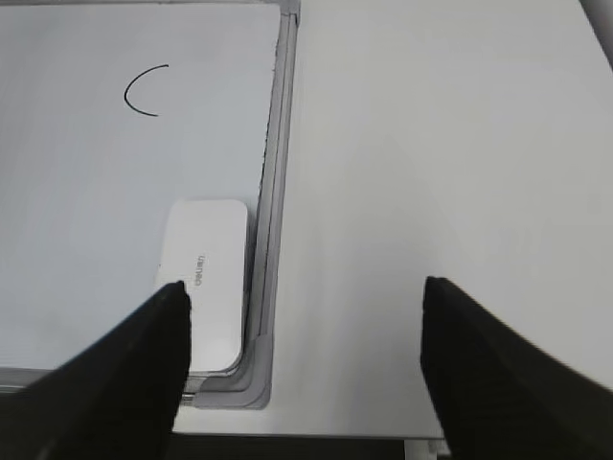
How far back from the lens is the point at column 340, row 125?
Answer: 447 mm
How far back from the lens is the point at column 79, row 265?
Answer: 373 mm
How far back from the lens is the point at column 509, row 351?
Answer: 84 mm
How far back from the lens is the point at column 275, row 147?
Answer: 428 mm
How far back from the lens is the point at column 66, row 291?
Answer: 361 mm
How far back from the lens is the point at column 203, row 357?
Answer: 297 mm
